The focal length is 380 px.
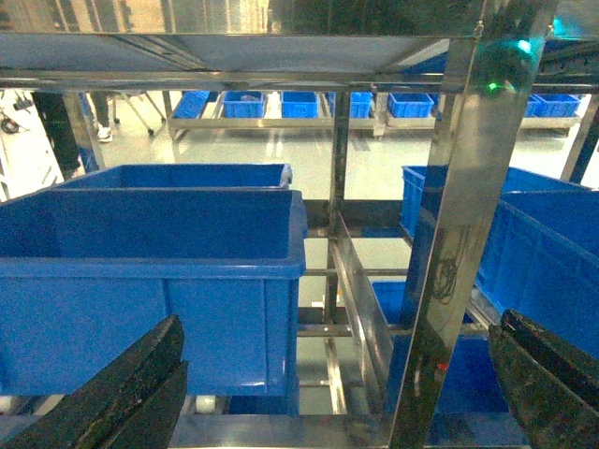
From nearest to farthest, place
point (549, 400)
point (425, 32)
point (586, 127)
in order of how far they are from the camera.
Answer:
point (549, 400) → point (425, 32) → point (586, 127)

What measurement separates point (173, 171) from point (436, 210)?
859 millimetres

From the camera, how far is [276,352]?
41.8 cm

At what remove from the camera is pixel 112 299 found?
382 mm

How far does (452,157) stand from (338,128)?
76.8 cm

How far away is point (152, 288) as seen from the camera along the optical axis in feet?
1.23

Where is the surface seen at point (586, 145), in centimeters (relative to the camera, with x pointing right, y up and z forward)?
(71.8, 23.0, 98.1)

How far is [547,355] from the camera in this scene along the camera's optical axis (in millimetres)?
82

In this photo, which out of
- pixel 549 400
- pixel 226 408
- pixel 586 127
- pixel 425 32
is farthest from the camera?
pixel 586 127

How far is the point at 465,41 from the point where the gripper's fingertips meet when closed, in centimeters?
17.5

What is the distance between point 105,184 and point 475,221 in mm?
937

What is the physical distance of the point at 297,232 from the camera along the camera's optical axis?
46.1 cm

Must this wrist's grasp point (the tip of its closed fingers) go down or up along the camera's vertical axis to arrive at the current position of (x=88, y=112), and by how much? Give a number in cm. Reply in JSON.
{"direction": "up", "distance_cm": 33.2}

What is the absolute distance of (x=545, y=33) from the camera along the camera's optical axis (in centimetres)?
20.6

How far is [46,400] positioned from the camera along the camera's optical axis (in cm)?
44.8

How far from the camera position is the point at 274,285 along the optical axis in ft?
1.24

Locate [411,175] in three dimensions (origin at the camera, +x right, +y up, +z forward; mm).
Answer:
(267, 154, 998)

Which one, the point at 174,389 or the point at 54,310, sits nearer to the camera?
the point at 174,389

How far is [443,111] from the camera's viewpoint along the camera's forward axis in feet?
0.77

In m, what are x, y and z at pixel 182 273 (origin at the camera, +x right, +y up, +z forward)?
(-0.118, -0.037, 0.354)

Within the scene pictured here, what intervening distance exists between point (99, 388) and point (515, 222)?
56.7cm

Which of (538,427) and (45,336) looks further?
(45,336)

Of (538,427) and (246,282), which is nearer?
(538,427)

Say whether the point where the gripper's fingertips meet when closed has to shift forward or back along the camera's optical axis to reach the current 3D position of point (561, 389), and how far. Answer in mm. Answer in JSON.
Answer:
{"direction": "back", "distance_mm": 22}

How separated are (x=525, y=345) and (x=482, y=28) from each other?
0.17m

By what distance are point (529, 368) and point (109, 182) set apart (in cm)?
105.0

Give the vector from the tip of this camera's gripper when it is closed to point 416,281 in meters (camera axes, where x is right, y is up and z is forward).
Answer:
(0.074, -0.014, 0.192)
